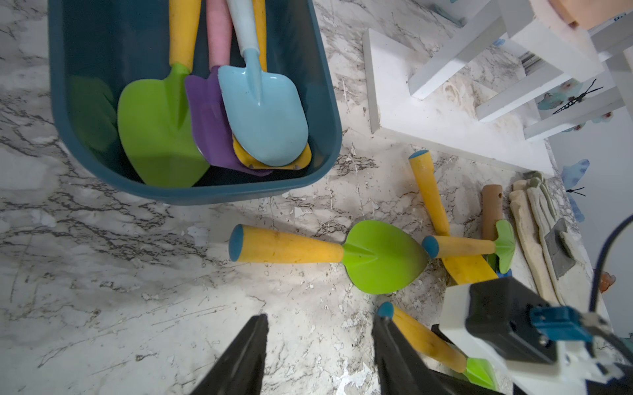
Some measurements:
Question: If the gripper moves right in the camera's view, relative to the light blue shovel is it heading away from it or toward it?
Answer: Away from it

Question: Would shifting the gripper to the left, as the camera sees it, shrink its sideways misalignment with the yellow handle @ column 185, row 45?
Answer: Yes

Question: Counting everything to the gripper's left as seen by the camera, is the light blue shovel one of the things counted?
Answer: Yes

